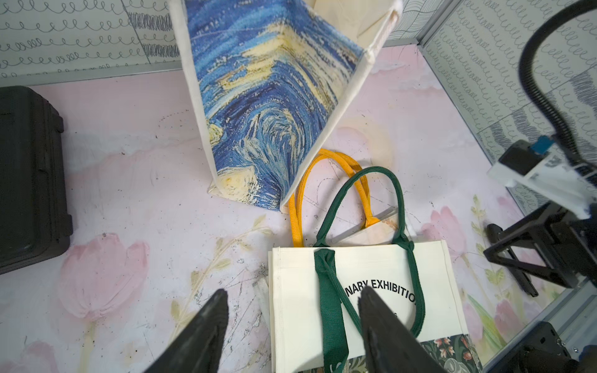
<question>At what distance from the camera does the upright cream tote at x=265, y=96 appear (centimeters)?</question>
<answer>around 21.4 cm</answer>
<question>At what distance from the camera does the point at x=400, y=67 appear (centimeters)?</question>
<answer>around 60.2 cm</answer>
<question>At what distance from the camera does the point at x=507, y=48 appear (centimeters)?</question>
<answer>around 53.0 cm</answer>
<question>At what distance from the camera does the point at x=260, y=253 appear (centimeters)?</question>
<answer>around 35.5 cm</answer>
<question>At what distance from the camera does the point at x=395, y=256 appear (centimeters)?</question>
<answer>around 37.9 cm</answer>
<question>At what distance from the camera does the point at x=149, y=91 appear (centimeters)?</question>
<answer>around 40.5 cm</answer>
